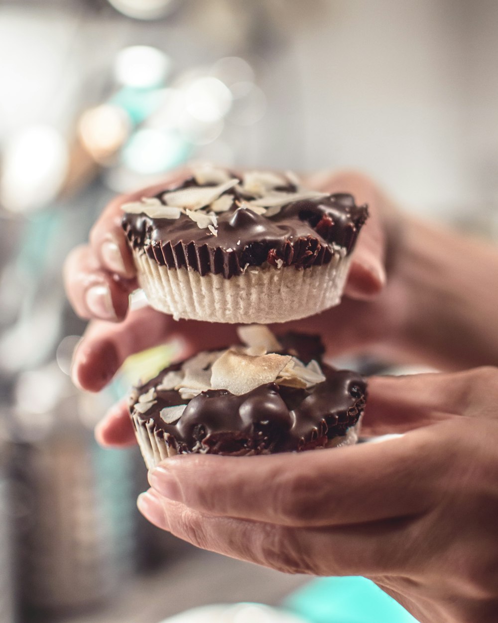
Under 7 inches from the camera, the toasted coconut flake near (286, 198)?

No

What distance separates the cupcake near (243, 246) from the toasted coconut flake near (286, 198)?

About 1.1 inches

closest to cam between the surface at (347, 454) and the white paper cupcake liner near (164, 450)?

The surface at (347, 454)

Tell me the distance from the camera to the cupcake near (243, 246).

About 9.6 inches

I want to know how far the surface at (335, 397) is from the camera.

About 10.2 inches

